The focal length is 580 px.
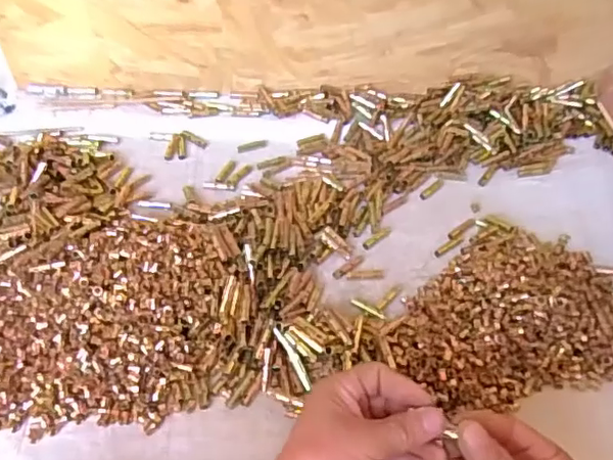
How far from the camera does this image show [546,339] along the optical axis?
557 millimetres

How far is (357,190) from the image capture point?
28.19 inches

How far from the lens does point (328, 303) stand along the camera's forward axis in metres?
0.61

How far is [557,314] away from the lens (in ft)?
1.86

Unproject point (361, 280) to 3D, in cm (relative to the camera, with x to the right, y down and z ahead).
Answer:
(5.9, 5.5, 62.9)

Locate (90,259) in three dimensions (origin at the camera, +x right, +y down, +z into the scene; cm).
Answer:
(-22.9, 3.1, 60.4)

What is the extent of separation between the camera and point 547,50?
77.8 centimetres

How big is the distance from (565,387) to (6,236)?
60.0cm

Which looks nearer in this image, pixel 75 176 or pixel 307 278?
pixel 307 278

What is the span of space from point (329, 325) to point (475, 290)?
16.0cm

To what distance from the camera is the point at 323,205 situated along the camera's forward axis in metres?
0.69

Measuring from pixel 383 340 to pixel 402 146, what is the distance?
30.1cm

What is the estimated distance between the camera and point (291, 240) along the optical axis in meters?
0.64

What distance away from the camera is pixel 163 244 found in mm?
597

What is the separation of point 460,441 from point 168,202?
45.6cm

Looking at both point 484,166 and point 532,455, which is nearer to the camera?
point 532,455

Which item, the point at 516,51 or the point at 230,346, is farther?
the point at 516,51

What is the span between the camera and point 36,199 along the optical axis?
2.148ft

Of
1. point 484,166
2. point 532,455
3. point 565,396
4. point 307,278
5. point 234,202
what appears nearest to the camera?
point 532,455

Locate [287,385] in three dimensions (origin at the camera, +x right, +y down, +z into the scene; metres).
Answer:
(-0.018, 0.147, 0.542)

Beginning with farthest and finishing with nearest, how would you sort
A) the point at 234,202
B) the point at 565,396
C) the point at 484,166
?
the point at 484,166
the point at 234,202
the point at 565,396

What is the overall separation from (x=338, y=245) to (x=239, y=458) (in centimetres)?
25.7

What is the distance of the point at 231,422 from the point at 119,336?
0.13m
